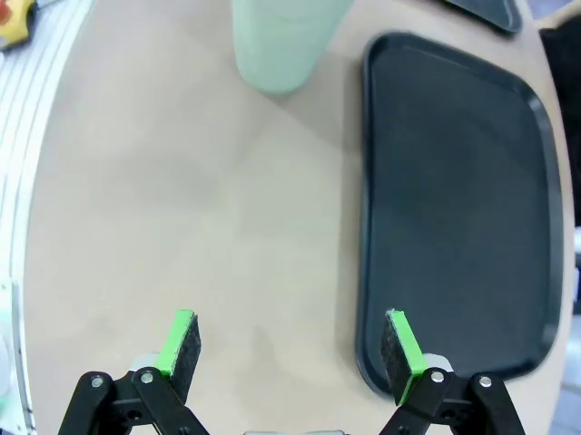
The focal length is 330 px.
depth of the spot at pixel (289, 388)	9.3 inches
range to the spot at pixel (519, 149)	11.8 inches
the spot at pixel (190, 88) depth (from camera)	9.8 inches
measured depth of the spot at pixel (192, 20)	10.1 inches
the spot at pixel (299, 337) depth (from camera)	9.6 inches
the spot at pixel (519, 149) to the spot at pixel (120, 144) straight line	15.9 inches
sensor-to-spot at pixel (240, 269) distance	9.5 inches
